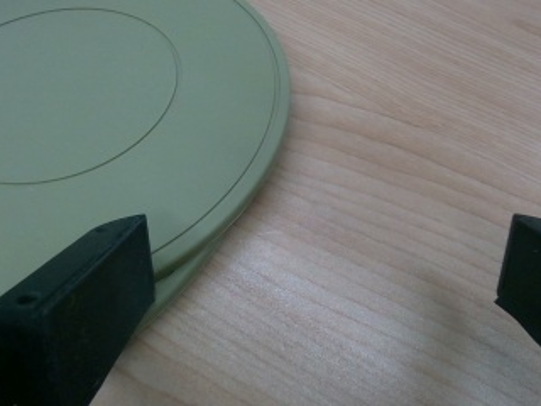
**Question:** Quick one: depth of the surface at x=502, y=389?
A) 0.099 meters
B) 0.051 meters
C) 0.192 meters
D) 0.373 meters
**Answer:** A)

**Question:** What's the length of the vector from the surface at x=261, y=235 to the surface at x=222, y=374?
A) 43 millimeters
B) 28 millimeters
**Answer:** A)

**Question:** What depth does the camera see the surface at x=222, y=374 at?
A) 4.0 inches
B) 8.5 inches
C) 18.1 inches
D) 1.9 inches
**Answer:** A)

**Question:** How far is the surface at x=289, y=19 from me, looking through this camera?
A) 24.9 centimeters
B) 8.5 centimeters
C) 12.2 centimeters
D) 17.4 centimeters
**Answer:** D)

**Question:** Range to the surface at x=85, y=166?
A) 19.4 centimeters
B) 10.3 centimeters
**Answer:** B)

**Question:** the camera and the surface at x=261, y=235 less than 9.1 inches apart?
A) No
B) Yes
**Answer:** B)

